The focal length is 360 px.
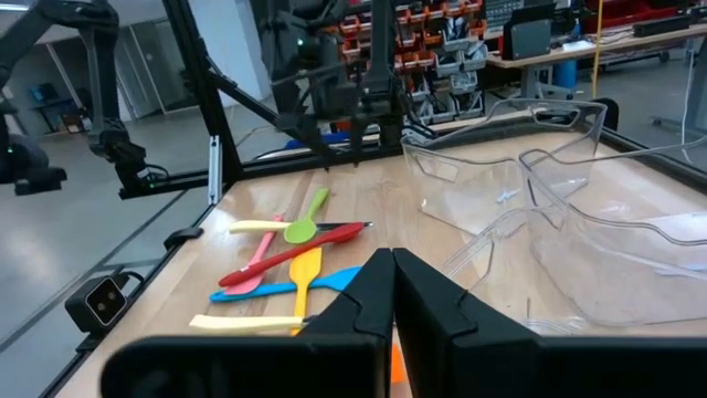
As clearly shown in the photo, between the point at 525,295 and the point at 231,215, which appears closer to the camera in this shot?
the point at 525,295

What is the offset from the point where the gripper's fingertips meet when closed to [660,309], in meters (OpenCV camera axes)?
(0.252, 0.073, 0.197)

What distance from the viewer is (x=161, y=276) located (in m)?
0.493

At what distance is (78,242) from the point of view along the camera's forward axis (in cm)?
279.8

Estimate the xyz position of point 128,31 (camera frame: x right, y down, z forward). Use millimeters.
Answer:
(-3147, -2380, 4938)

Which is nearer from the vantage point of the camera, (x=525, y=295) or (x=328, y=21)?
(x=525, y=295)

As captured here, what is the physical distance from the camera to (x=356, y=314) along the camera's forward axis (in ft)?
0.214

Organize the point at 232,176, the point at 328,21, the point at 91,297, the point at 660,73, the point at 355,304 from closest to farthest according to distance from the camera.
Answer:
the point at 355,304, the point at 91,297, the point at 328,21, the point at 232,176, the point at 660,73

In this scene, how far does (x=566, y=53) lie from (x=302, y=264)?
2.426 m

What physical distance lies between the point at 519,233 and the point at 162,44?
581.1 cm

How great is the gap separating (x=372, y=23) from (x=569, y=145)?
42.1cm

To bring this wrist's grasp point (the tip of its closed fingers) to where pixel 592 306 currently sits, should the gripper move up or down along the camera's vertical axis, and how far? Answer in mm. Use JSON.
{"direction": "down", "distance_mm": 75}

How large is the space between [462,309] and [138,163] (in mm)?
923

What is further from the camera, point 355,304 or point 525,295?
point 525,295

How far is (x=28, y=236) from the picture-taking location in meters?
3.089

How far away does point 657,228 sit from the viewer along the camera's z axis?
1.283ft

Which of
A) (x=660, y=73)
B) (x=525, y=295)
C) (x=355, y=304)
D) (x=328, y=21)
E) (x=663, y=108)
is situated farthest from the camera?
(x=660, y=73)

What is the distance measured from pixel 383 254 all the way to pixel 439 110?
252.1cm

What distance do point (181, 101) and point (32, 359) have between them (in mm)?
4347

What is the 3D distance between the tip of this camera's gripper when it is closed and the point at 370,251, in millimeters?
356

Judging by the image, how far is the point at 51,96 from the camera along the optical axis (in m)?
4.923

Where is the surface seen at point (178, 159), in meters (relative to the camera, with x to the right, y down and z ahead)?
(-1.804, -0.440, 3.647)

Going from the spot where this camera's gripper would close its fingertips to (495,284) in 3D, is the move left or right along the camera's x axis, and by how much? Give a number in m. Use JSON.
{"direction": "right", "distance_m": 0.134}

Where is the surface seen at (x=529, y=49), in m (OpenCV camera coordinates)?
(1.104, -0.972, 2.255)

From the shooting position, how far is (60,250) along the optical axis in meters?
2.728

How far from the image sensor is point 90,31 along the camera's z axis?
67.7 cm

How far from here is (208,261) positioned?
0.511 metres
